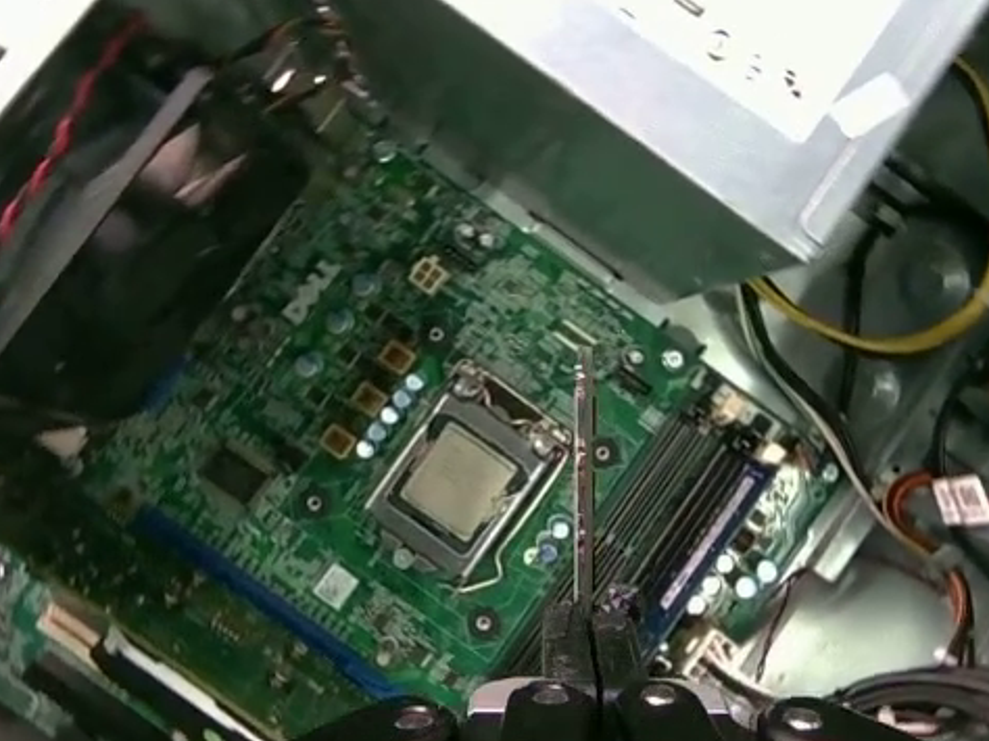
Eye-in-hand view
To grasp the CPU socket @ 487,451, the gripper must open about 6.6 cm.
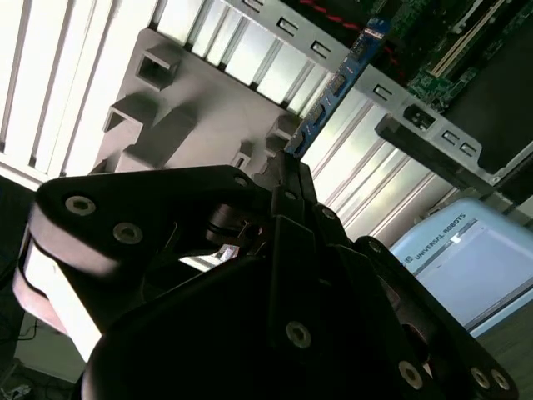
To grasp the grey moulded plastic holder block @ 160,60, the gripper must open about 3.9 cm.
